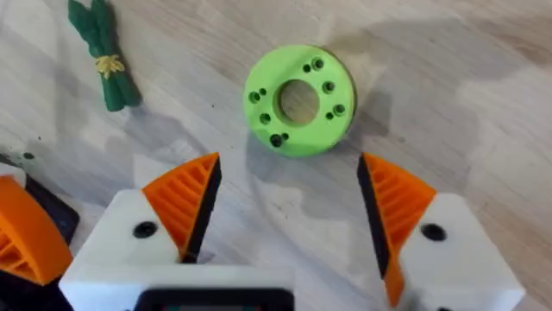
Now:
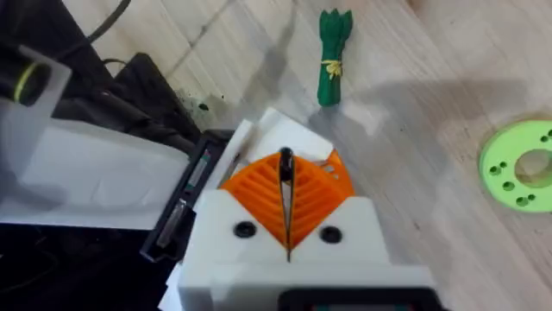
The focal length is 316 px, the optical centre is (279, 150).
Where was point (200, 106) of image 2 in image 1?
[25, 156]
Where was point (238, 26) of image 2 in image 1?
[17, 57]
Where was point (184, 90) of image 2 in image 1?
[4, 145]
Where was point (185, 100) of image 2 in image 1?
[9, 155]
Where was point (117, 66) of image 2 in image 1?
out of view
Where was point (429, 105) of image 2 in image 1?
[227, 69]
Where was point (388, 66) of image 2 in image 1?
[169, 41]
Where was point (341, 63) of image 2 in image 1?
[124, 57]
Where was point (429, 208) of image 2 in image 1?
[280, 183]
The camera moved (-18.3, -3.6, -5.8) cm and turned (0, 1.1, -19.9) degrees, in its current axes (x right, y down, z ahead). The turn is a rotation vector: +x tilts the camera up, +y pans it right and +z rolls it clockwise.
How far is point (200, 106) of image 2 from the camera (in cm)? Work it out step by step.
In image 1: (25, 156)
Lens distortion: small
Corrected for the turn = (25, 156) rotated by (0, -1.1, 19.9) degrees = (28, 67)
Parallax in x = 28 − 200 = -172 px
Pixels from centre = 28 − 279 = -251 px
Depth = (focal length × move right − pixels from centre × move ahead) / parallax = (316 × (-18.3) − (-251) × (-5.8)) / (-172) = (-5782.8 − 1455.8) / (-172) = -7238.6 / (-172) = 42.1 cm
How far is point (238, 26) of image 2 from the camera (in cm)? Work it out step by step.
In image 1: (17, 57)
Lens distortion: small
Corrected for the turn = (17, 57) rotated by (0, -1.1, 19.9) degrees = (55, -30)
Parallax in x = 55 − 238 = -183 px
Pixels from centre = 55 − 279 = -224 px
Depth = (focal length × move right − pixels from centre × move ahead) / parallax = (316 × (-18.3) − (-224) × (-5.8)) / (-183) = (-5782.8 − 1299.2) / (-183) = -7082 / (-183) = 38.7 cm
